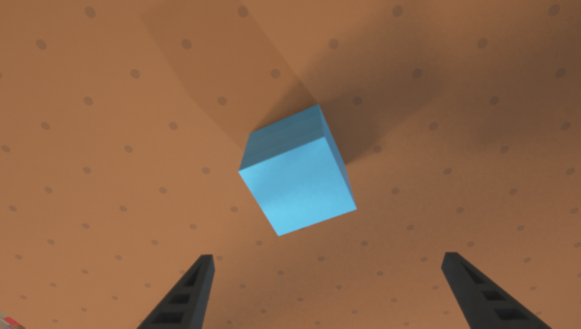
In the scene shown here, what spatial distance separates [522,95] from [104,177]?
0.805 ft

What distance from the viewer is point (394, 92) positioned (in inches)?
6.84

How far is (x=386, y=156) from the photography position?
19.3cm

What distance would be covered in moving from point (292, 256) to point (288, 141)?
11.1 centimetres

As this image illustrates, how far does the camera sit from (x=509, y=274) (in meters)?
0.240

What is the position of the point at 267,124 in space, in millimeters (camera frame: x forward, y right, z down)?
(184, -13, -23)

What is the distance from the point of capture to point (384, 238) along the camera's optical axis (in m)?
0.224

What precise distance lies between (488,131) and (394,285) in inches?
5.18

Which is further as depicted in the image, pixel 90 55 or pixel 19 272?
pixel 19 272

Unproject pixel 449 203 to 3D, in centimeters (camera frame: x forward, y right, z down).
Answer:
(20.9, 10.2, 2.5)

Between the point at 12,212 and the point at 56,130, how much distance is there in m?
0.079

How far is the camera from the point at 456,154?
0.192 metres

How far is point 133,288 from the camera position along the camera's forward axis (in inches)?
9.94

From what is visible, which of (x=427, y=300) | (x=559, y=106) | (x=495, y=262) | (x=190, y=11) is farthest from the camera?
(x=427, y=300)

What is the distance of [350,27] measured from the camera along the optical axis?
15.8 cm

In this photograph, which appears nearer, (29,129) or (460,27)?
(460,27)

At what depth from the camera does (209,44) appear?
0.535 feet
